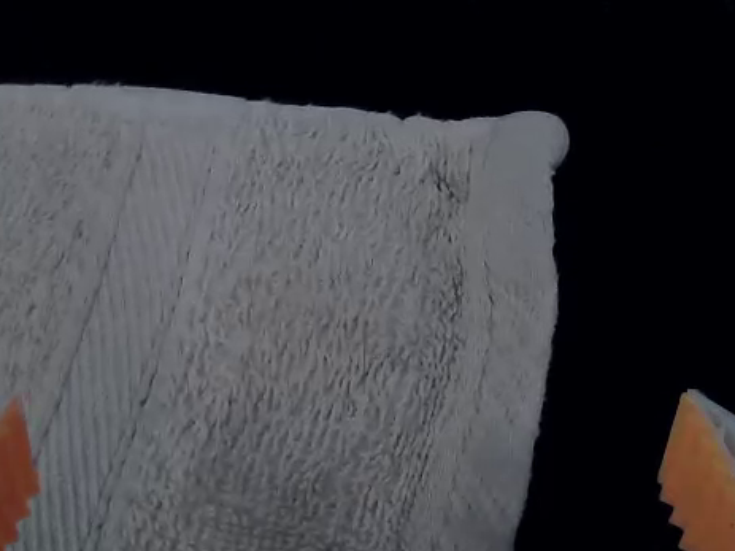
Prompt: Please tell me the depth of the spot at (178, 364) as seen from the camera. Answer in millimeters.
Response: 154 millimeters

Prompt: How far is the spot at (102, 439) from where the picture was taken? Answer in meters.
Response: 0.152 meters

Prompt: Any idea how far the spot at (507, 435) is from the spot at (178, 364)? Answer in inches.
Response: 2.3 inches

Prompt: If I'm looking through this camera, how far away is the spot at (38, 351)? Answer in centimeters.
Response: 16.0 centimeters

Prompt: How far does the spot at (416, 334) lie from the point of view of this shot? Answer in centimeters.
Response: 14.7 centimeters

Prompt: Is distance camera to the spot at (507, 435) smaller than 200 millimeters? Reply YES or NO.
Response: YES

